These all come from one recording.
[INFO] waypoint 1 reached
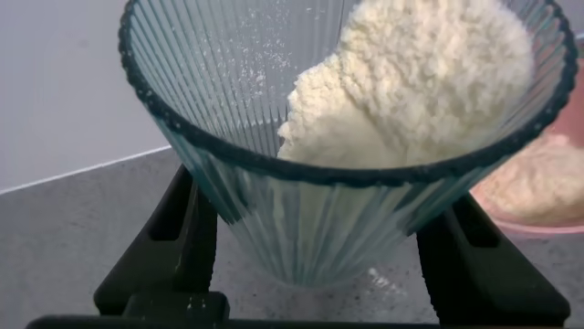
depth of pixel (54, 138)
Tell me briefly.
The camera is separated from pixel (54, 138) by 340 millimetres.
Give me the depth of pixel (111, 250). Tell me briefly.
The camera depth at pixel (111, 250) is 312 millimetres.
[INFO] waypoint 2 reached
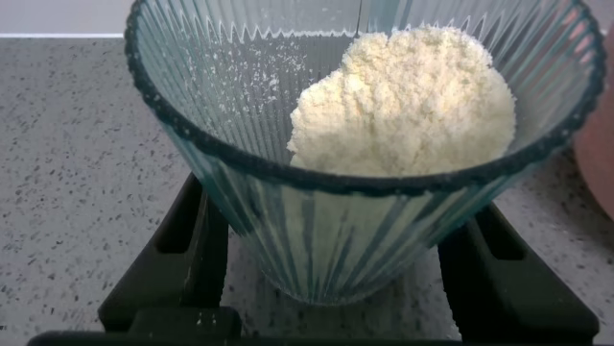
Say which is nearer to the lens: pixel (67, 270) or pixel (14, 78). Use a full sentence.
When pixel (67, 270) and pixel (14, 78) are compared by distance to the camera, the closer is pixel (67, 270).
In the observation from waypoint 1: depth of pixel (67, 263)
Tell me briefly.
Looking through the camera, pixel (67, 263) is about 318 millimetres away.
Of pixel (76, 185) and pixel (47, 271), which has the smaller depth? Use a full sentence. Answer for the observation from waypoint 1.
Of pixel (76, 185) and pixel (47, 271), nearest the camera position is pixel (47, 271).
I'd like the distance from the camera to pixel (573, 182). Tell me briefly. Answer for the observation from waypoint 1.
The camera sees pixel (573, 182) at a depth of 190 millimetres.
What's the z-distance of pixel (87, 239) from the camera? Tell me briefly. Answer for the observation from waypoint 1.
The camera depth at pixel (87, 239) is 328 millimetres.
